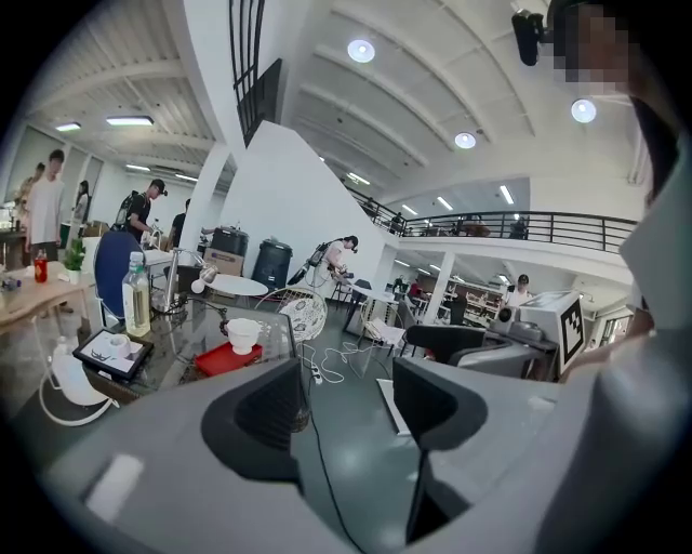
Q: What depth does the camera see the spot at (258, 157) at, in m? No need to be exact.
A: 2.72 m.
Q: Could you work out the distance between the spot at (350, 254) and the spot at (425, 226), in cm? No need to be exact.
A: approx 354 cm
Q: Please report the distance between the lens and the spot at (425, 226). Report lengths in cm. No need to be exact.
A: I'd estimate 562 cm.
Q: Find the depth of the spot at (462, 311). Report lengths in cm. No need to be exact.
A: 253 cm or so.
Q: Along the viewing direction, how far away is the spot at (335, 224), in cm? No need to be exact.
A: 369 cm, roughly.
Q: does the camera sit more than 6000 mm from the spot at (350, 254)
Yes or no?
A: no
